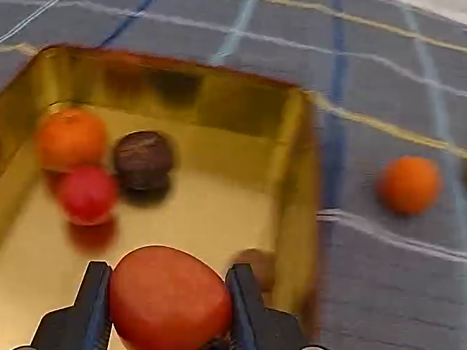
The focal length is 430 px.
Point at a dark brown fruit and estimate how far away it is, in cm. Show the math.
Position in the image: (144, 154)
Edge pixels: (113, 161), (173, 161)
Size in the image = 173 - 113 = 60 px
Physical size ≈ 3.4 cm
Depth = focal length * physical size / size in the image = 430 * 3.4 / 60 = 24.4 cm
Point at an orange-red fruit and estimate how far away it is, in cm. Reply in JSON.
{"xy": [410, 183], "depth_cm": 23.2}
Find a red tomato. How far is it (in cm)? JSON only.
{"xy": [171, 304], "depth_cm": 9.8}
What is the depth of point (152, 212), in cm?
24.5
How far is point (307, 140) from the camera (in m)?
0.233
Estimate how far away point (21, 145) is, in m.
0.266
